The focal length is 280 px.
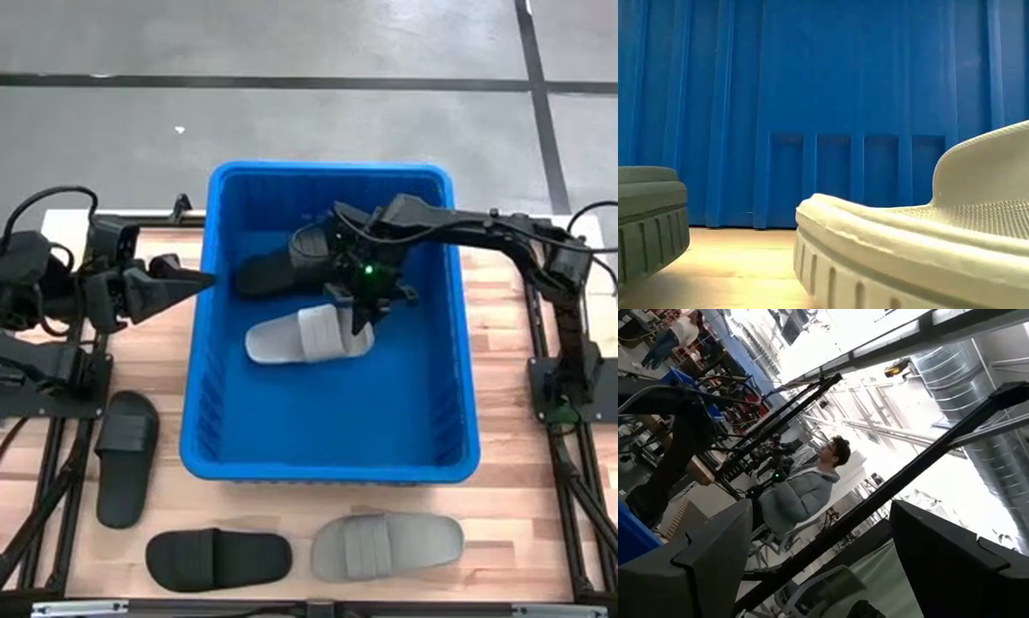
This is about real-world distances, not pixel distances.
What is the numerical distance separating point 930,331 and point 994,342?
101.3 cm

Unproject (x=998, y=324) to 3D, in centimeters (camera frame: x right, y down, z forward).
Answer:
(73.3, -58.5, 122.1)

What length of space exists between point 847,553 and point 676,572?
3.502 meters

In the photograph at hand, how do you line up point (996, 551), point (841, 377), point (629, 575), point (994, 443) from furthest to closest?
point (994, 443)
point (841, 377)
point (996, 551)
point (629, 575)

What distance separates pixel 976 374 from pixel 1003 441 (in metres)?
0.625

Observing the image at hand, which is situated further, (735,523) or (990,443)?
(990,443)

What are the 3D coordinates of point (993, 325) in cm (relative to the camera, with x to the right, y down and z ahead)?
(72.5, -58.9, 124.3)

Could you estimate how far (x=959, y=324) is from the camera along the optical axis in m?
1.386

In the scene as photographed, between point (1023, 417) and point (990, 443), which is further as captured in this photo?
point (990, 443)

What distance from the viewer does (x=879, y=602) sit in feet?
9.146

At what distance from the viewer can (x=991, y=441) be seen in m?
2.494

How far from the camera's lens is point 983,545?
2.85 inches

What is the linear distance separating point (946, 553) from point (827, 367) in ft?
11.096

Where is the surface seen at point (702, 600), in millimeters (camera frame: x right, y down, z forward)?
(-28, 32, 62)

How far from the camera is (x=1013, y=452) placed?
8.296 feet

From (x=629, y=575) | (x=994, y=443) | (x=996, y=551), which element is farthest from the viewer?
(x=994, y=443)

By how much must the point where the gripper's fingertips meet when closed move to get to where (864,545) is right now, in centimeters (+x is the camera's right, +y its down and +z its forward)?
(47.8, 96.0, 325.1)

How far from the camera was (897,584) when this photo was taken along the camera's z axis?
2.891 meters

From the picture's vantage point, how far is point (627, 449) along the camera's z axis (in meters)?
2.436

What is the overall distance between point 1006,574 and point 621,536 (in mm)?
510

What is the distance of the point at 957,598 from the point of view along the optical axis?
0.233ft

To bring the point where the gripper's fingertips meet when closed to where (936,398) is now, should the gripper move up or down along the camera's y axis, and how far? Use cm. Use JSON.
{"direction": "up", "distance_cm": 60.8}

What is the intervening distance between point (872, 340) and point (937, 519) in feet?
7.977

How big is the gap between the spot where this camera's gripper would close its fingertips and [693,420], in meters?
0.429

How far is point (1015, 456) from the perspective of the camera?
2.536 m

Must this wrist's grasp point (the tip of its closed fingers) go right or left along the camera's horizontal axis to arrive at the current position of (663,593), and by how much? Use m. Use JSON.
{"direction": "left", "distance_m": 0.030}

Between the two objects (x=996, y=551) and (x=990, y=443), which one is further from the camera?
(x=990, y=443)
